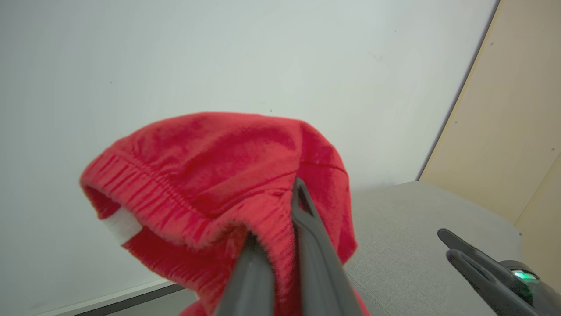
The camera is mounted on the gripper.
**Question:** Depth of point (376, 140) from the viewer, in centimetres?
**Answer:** The depth is 98.2 centimetres.

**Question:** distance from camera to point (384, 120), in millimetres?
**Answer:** The depth is 949 millimetres.

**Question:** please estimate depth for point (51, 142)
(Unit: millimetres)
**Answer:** About 361 millimetres.

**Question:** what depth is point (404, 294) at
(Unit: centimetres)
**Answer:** Somewhere near 42.9 centimetres.

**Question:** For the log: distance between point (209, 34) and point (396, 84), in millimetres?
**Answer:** Close to 780 millimetres.

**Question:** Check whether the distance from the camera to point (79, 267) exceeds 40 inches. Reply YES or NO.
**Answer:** NO

